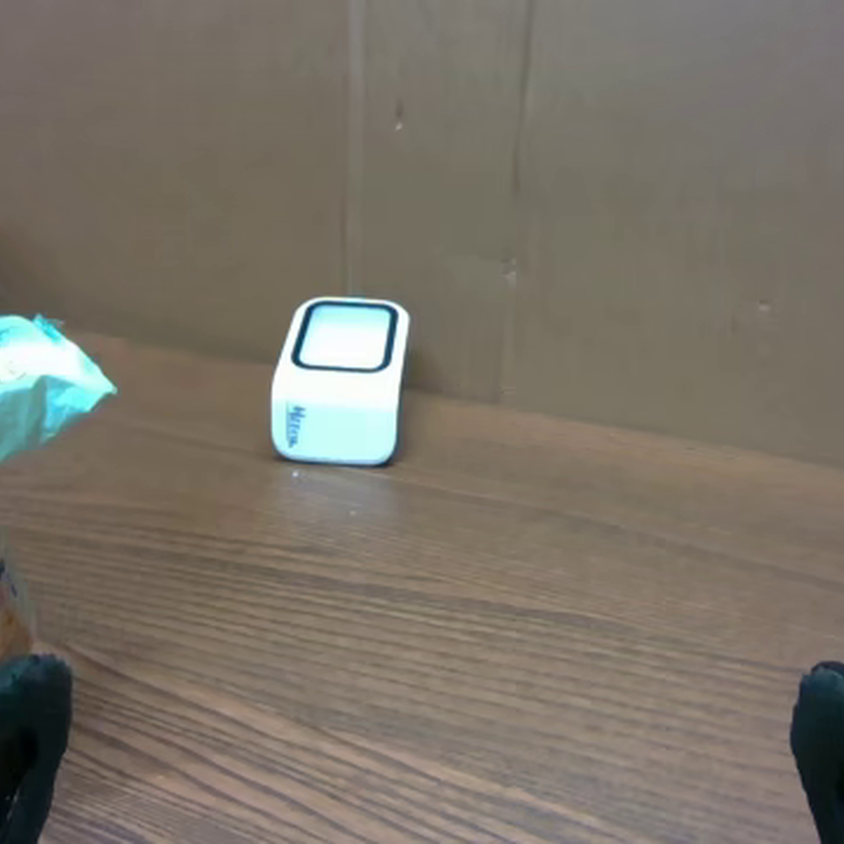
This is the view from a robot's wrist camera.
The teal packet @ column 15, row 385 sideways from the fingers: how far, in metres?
0.121 left
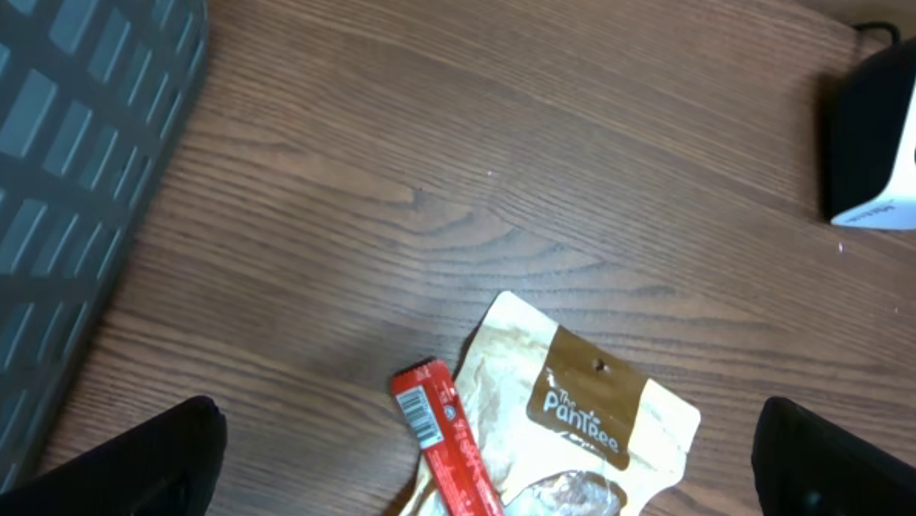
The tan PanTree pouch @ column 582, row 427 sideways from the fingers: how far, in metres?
0.058 right
